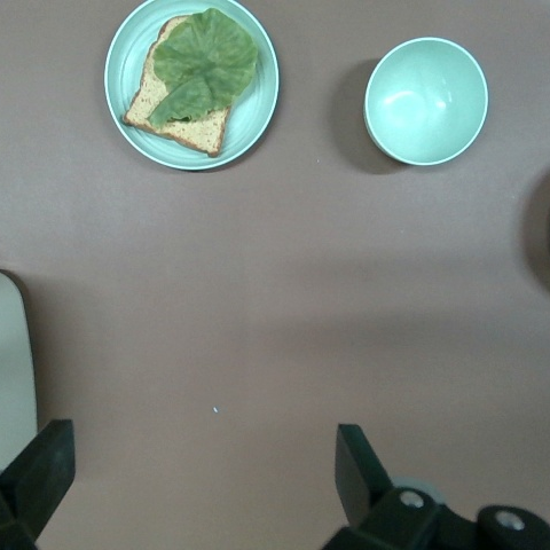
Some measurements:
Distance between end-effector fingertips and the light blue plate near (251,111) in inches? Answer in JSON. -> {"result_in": 17.5}
